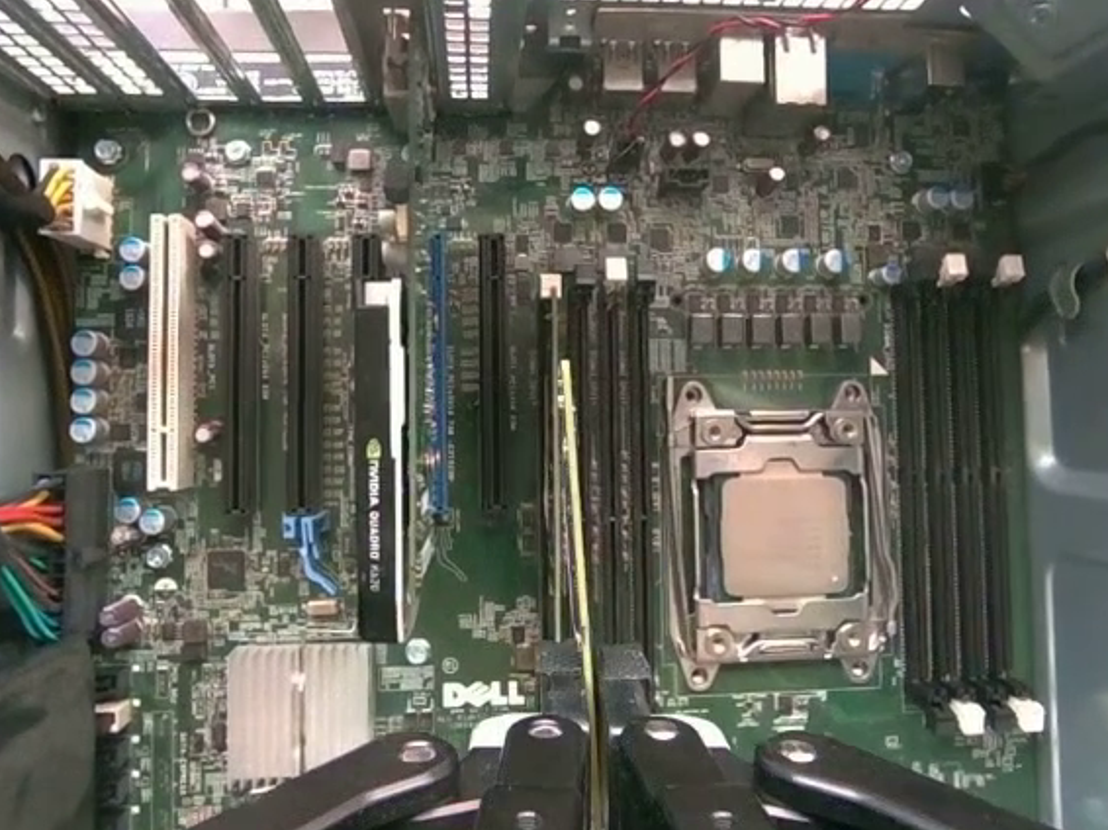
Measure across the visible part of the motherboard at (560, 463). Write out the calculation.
Actual size: about 30.3 cm
Edge pixels: (115, 475), (1017, 452)
Size in the image = sqrt((1017 - 115)^2 + (475 - 452)^2) = 902 px
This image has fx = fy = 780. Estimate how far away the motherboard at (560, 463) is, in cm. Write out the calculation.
Distance from the camera = focal length * actual size / size in the image = 780 * 30.3 / 902 = 26.2 cm
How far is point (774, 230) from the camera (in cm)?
26.9
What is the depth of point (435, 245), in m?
0.252
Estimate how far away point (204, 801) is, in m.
0.246
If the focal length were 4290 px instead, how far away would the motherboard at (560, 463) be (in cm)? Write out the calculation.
Distance from the camera = focal length * actual size / size in the image = 4290 * 30.3 / 902 = 144.1 cm
